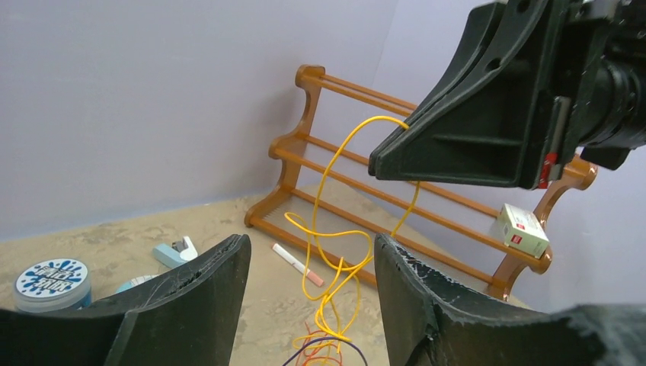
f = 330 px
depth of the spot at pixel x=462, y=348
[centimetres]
About 5 centimetres
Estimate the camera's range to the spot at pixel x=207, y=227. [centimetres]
About 60 centimetres
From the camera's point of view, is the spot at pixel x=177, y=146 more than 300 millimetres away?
Yes
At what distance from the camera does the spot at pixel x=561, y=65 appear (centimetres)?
About 17 centimetres
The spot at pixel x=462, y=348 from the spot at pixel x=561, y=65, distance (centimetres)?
About 18 centimetres
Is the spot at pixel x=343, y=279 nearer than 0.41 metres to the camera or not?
No
